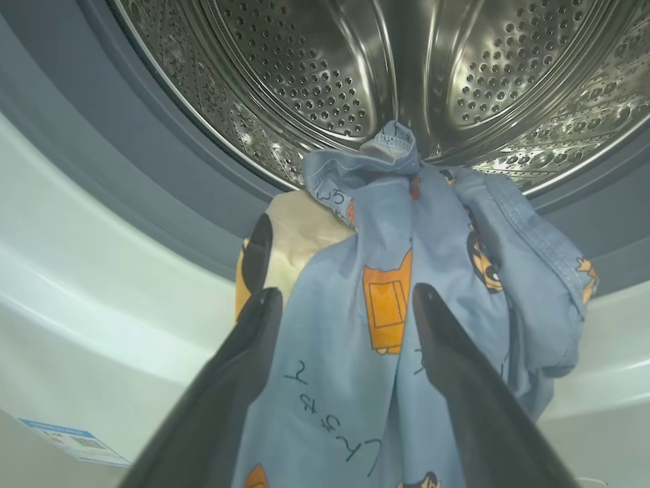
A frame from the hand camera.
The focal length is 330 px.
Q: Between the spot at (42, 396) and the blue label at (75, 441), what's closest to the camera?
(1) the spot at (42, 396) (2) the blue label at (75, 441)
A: 1
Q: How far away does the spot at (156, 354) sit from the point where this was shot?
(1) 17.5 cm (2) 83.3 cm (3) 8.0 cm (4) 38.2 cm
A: 1
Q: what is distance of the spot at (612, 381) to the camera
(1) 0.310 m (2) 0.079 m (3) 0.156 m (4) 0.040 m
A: 3
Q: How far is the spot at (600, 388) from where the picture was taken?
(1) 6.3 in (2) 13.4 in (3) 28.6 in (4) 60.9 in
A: 1
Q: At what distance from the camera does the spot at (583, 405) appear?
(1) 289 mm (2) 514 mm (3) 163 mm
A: 3
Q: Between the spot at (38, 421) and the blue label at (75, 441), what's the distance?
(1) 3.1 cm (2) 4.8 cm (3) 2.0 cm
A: 1
